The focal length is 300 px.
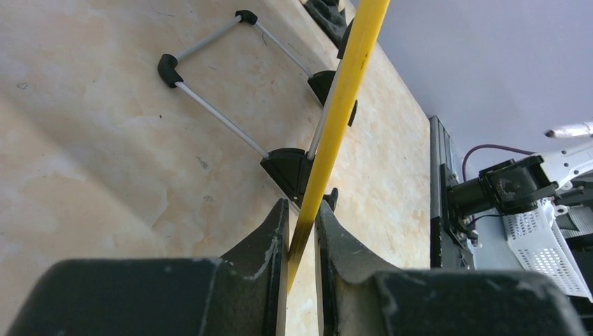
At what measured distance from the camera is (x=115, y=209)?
155mm

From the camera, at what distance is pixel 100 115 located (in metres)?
0.17

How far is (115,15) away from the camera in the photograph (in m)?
0.20

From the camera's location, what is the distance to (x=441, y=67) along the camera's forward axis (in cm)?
74.8

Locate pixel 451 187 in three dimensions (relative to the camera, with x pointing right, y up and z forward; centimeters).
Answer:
(28.9, -3.7, 58.0)

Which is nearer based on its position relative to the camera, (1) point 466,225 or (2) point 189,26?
(2) point 189,26

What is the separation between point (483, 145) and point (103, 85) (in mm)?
877

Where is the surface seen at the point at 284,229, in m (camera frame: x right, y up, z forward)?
(-0.007, -0.025, 0.122)

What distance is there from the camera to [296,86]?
34.1 cm

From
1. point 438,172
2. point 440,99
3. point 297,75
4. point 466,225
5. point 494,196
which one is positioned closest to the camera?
point 297,75

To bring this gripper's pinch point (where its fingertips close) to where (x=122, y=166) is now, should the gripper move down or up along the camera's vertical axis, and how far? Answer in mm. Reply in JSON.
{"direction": "up", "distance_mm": 20}

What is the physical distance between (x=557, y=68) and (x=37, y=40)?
0.90 metres

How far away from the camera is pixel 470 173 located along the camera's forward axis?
0.85m

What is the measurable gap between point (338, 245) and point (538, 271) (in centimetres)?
100.7

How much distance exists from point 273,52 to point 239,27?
0.147ft

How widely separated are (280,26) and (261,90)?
12.7 centimetres

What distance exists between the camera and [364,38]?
7.7cm

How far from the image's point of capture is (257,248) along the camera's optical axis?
0.09m

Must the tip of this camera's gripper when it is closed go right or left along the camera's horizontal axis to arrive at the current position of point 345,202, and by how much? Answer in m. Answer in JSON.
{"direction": "right", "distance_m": 0.047}

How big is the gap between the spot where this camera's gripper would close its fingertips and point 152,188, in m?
0.09

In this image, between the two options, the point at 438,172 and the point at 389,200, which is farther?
the point at 438,172

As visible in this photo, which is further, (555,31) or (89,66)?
(555,31)

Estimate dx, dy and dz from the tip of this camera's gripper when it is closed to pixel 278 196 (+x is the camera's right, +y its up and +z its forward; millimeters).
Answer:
(-19, -4, 100)

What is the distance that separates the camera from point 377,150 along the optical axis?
437mm

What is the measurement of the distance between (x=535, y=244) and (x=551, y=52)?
48.1cm

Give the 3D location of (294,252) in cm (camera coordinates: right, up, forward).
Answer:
(-0.3, -3.8, 13.5)

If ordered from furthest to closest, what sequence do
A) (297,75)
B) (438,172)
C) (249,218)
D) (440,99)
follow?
(440,99)
(438,172)
(297,75)
(249,218)
